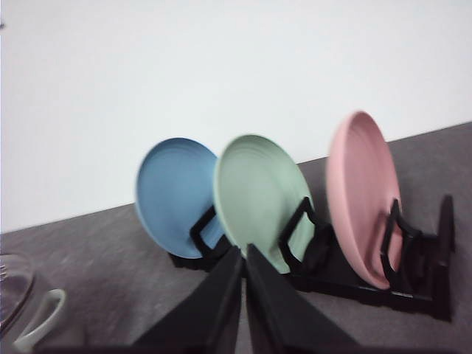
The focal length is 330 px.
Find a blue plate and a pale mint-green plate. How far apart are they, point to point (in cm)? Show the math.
Blue plate: at (174, 184), depth ≈ 55.5 cm
Pale mint-green plate: at (259, 184), depth ≈ 49.8 cm
Difference in the image plane ≈ 14.0 cm
Depth difference = 55.5 - 49.8 = 5.7 cm
Total distance = √(difference in the image plane² + depth difference²) = √(14.0² + 5.7²) = 15.1 cm
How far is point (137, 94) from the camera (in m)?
0.752
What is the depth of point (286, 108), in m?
0.724
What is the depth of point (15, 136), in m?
0.834
